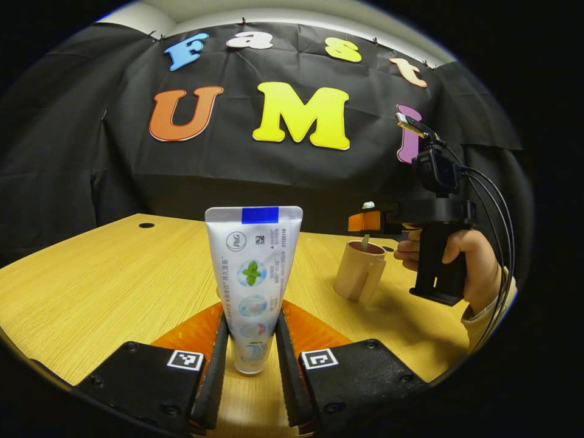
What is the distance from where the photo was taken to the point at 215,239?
0.08 meters

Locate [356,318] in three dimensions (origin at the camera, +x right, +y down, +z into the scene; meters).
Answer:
(0.104, 0.164, 0.245)

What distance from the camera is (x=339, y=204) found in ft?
2.26

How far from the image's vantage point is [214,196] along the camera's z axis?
1.993 ft

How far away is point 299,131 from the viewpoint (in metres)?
0.62

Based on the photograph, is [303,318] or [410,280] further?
[410,280]

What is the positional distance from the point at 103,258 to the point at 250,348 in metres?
0.37

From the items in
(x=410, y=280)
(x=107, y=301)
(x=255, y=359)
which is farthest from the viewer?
(x=410, y=280)

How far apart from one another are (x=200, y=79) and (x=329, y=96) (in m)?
0.52

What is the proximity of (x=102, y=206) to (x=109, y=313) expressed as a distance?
64.7 centimetres

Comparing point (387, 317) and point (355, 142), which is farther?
point (355, 142)

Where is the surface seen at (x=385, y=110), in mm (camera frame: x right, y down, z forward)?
(437, -520, 644)

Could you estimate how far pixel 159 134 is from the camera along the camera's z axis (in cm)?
52.1

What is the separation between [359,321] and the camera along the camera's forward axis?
23.8 cm

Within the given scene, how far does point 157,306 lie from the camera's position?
0.19 metres

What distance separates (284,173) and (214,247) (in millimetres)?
584

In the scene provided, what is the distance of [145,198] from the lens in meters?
0.56

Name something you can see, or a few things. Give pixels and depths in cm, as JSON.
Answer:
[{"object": "wooden desk", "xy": [97, 286], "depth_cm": 16.3}, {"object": "white toothpaste tube", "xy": [253, 267], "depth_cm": 8.5}, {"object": "beige cup", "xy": [358, 272], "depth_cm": 29.3}]
